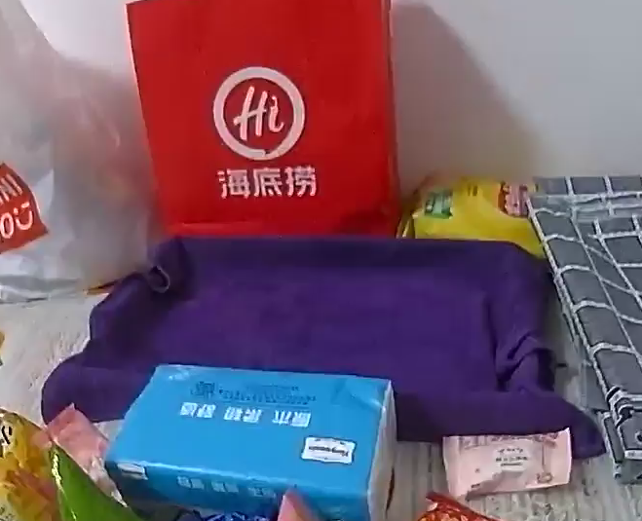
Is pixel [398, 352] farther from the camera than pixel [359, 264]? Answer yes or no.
No
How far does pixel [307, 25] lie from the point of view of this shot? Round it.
0.46 m
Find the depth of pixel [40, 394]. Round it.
0.46 m
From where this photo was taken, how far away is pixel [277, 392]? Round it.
0.33 m
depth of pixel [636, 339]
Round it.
0.37 m
